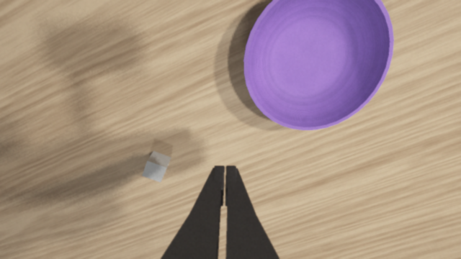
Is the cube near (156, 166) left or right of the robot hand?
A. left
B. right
A.
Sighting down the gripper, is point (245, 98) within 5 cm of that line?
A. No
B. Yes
B.
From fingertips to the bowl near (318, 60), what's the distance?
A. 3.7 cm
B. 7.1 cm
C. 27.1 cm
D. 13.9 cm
D.
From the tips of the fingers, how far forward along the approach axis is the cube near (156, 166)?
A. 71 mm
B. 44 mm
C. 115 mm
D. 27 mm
A.
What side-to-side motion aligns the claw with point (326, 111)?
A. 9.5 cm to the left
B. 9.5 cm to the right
B.
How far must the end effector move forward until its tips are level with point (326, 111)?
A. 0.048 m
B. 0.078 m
B.
